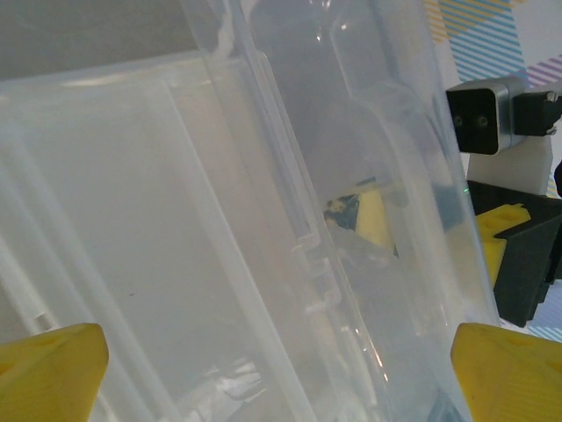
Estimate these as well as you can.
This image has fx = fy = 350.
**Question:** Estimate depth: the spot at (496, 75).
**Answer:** About 53.4 cm from the camera.

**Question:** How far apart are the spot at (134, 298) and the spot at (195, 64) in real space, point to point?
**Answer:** Roughly 20.0 cm.

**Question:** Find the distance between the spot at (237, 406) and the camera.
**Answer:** I'd say 27.8 cm.

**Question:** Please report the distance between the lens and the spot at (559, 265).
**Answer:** I'd say 18.1 cm.

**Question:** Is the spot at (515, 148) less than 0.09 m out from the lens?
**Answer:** no

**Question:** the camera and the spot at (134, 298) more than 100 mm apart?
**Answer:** yes

